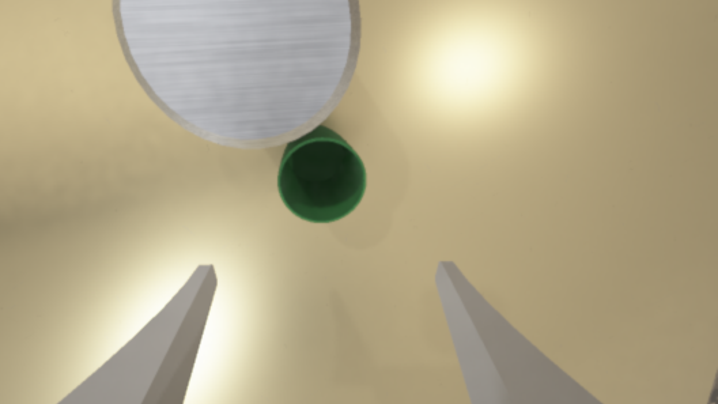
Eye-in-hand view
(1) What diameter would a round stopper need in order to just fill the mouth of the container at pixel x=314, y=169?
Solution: about 4 cm
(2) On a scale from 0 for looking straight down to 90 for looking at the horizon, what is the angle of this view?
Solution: about 24 deg
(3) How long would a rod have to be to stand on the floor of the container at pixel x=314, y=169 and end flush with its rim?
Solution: about 6 cm
